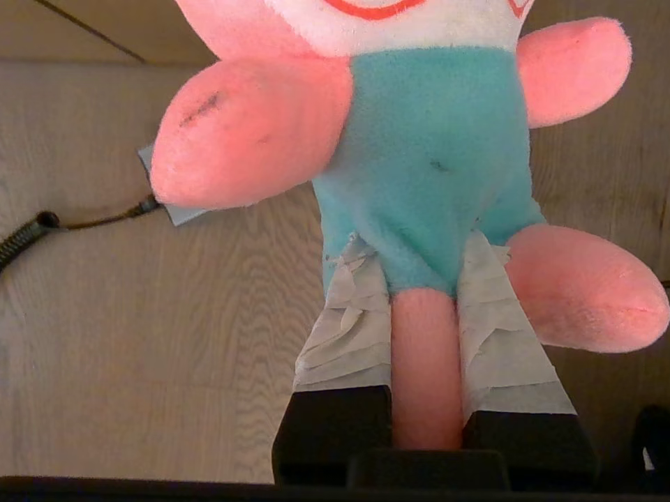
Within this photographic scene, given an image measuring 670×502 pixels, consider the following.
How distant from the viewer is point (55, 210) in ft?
2.130

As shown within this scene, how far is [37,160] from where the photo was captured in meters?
0.644

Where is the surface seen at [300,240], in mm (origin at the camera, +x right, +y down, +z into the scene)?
(-45, -14, 615)

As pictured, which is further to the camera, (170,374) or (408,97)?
(170,374)

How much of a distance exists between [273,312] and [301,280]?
6.0cm

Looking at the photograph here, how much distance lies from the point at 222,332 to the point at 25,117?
0.389 metres

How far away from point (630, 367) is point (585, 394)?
71 millimetres

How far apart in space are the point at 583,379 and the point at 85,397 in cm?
70.4

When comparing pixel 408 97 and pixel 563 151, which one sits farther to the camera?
pixel 563 151

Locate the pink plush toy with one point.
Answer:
(423, 161)

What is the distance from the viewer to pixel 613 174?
562mm

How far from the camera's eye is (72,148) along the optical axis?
2.088ft

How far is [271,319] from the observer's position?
632 millimetres

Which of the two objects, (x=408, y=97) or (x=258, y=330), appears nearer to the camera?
(x=408, y=97)

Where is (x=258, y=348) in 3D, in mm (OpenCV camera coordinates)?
(-105, 136, 639)

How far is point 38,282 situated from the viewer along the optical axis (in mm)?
666

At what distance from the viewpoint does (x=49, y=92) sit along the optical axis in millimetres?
631

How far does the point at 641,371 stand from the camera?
0.581 m
